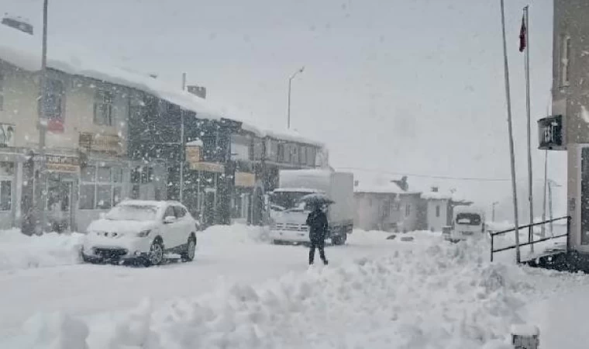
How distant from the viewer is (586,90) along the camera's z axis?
63.7 feet

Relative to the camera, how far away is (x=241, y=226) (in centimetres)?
3588

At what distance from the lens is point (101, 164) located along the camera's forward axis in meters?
33.9

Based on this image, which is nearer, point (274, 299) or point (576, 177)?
point (274, 299)

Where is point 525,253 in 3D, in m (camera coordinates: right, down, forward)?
(7.90, 2.69, 24.52)

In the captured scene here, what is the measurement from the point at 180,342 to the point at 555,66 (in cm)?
1706

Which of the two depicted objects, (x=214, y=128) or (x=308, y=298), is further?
(x=214, y=128)

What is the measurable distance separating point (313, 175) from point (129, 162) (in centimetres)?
1028

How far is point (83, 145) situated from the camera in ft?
105

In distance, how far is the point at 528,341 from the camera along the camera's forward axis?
6719mm

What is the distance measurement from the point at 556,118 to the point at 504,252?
25.5ft

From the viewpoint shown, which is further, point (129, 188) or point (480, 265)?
point (129, 188)

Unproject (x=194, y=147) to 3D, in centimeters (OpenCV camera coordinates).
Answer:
(-539, -144, 3853)

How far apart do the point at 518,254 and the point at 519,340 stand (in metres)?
14.3

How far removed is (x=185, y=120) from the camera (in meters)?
41.8

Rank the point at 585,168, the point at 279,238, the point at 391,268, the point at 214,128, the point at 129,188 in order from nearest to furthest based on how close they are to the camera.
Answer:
the point at 391,268 < the point at 585,168 < the point at 279,238 < the point at 129,188 < the point at 214,128

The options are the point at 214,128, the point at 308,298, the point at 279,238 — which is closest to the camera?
the point at 308,298

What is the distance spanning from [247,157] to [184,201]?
9.79 metres

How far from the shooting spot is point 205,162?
42031 millimetres

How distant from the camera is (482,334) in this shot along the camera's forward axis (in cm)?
916

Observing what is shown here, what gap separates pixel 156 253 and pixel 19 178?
1256 centimetres

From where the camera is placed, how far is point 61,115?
31188mm

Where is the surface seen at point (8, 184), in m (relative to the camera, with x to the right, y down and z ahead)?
(-11.23, 0.38, 28.22)
